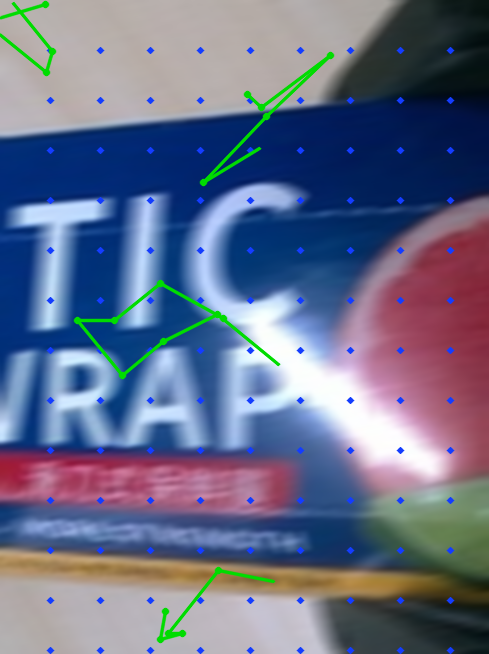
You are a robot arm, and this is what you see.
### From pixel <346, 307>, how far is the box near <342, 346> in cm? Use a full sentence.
The segment joining pixel <346, 307> and the box near <342, 346> has a length of 0.4 centimeters.

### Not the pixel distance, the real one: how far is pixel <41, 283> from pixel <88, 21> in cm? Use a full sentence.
Pixel <41, 283> and pixel <88, 21> sit about 21.5 centimeters from each other.

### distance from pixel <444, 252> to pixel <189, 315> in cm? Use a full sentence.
The distance separating pixel <444, 252> and pixel <189, 315> is roughly 2.6 centimeters.

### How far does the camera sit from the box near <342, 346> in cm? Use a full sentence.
The box near <342, 346> has a depth from the camera of 8.1 centimeters.

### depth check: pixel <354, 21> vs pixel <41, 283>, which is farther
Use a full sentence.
Comparing pixel <41, 283> and pixel <354, 21>, the more distant object is pixel <354, 21>.

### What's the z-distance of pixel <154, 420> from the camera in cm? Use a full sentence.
The camera is separated from pixel <154, 420> by 8.6 centimeters.

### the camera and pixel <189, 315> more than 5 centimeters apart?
Yes.

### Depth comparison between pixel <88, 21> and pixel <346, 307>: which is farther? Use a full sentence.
From the camera's viewpoint, the farther of pixel <88, 21> and pixel <346, 307> is pixel <88, 21>.

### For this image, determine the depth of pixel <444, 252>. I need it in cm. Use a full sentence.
From the viewpoint of this photo, pixel <444, 252> is 7.9 centimeters away.

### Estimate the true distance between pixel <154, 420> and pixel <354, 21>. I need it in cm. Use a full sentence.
Pixel <154, 420> and pixel <354, 21> sit about 20.8 centimeters from each other.

